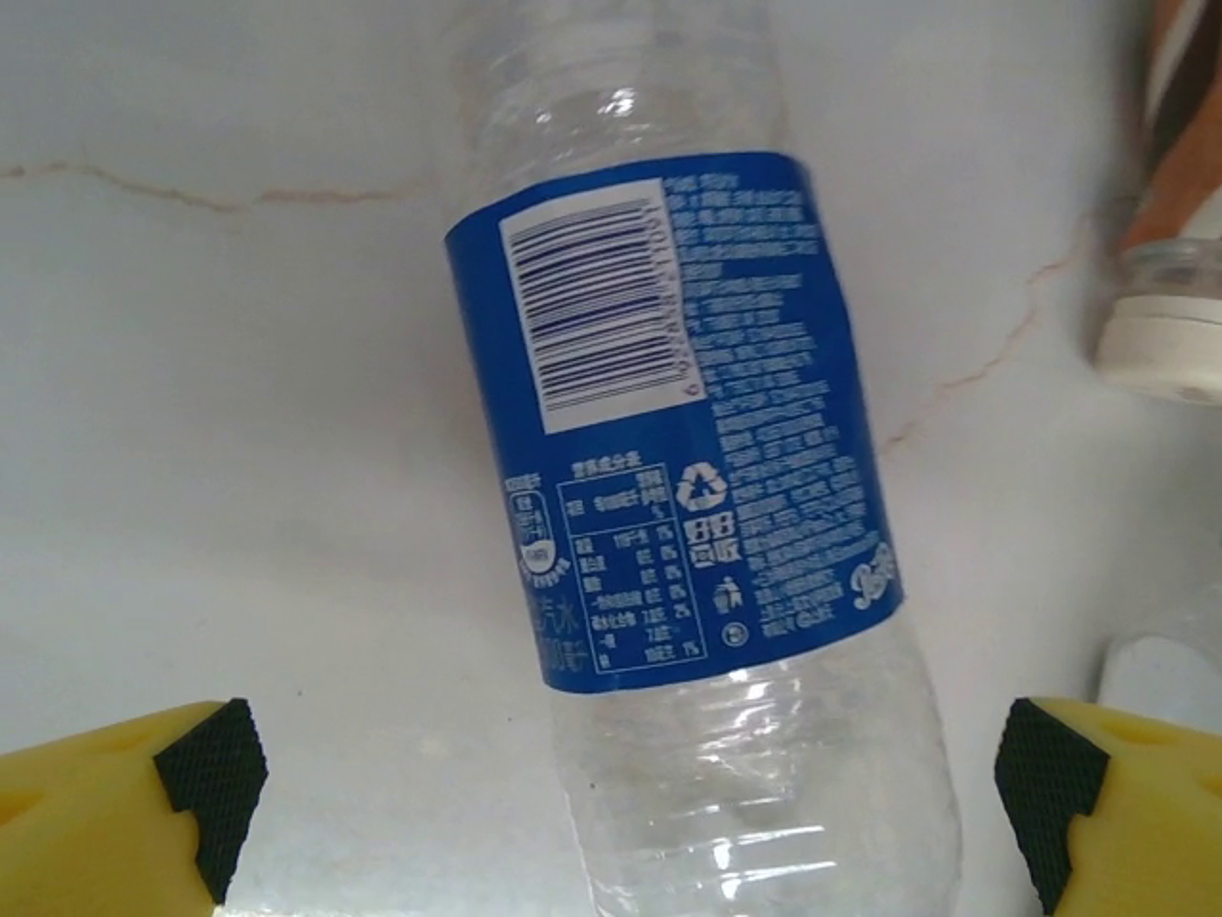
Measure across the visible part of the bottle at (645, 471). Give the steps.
Real size ≈ 6.0 cm
Endpoints: (506, 501), (865, 424)
Size in pixels = √((865 − 506)² + (501 − 424)²) = 367 px
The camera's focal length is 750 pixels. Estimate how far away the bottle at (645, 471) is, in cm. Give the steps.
Distance = focal length × real size / size in pixels = 750 × 6.0 / 367 = 12.3 cm
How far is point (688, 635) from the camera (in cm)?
11.0
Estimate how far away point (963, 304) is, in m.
0.175
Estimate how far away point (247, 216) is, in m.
0.147
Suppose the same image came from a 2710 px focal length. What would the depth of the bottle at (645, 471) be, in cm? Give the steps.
Distance = focal length × real size / size in pixels = 2710 × 6.0 / 367 = 44.3 cm
